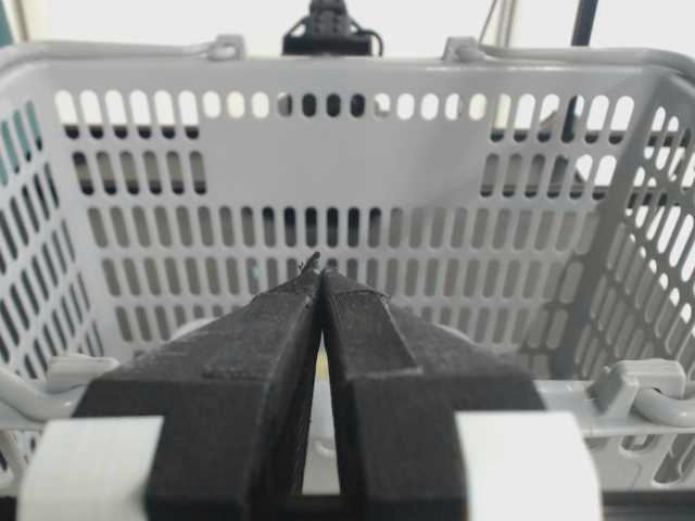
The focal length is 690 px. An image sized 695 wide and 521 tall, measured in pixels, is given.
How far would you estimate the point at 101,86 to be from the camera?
15.00 inches

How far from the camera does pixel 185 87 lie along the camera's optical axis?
38.3cm

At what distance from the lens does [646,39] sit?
4.139ft

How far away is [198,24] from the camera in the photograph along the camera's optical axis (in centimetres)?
116.2

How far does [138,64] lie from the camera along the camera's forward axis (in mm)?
375

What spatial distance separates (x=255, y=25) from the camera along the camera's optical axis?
115.9 cm

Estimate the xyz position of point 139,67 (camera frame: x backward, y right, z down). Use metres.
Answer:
(-0.375, -0.106, -0.102)

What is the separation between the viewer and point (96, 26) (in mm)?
1171

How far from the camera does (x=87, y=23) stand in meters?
1.168

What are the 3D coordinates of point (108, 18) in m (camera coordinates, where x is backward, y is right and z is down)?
(-1.164, -0.383, -0.401)

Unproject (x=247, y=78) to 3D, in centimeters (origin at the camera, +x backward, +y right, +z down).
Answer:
(-38.1, -4.8, -9.8)

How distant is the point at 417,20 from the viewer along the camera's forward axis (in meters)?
1.155
